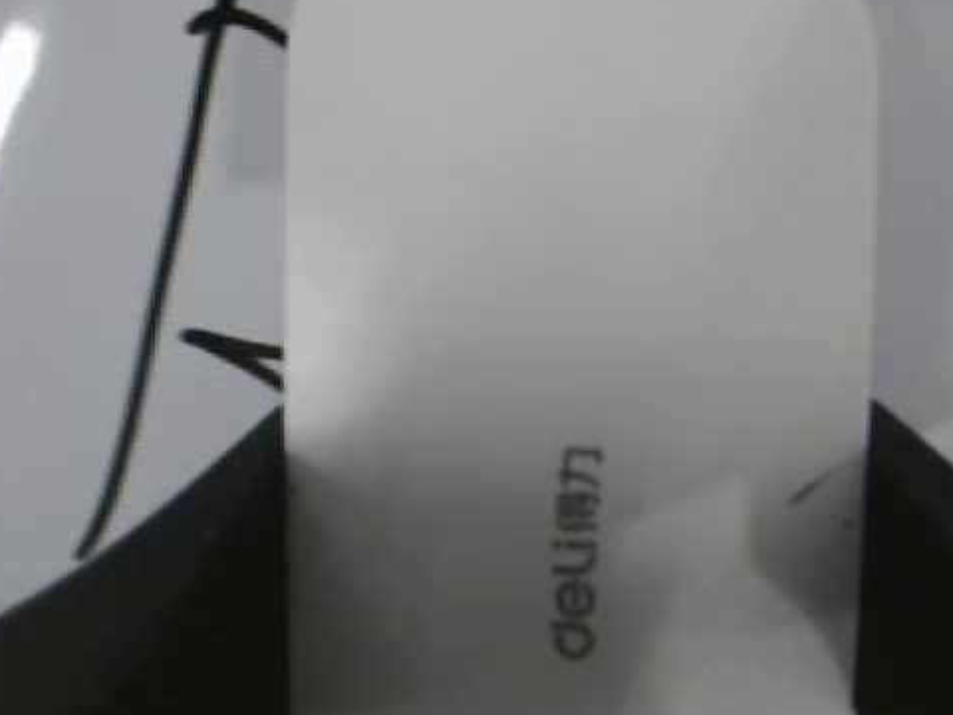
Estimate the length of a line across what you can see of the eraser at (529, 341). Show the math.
Physical size: about 6.0 cm
Opposite edges: (285, 338), (871, 346)
Size in the image = sqrt((871 - 285)^2 + (346 - 338)^2) = 586 px
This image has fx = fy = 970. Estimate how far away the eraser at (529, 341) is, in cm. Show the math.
Depth = focal length * physical size / size in the image = 970 * 6.0 / 586 = 9.9 cm
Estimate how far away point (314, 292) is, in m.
0.100
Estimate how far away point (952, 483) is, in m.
0.094
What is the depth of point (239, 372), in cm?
14.3
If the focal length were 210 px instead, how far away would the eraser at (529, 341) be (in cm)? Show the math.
Depth = focal length * physical size / size in the image = 210 * 6.0 / 586 = 2.2 cm
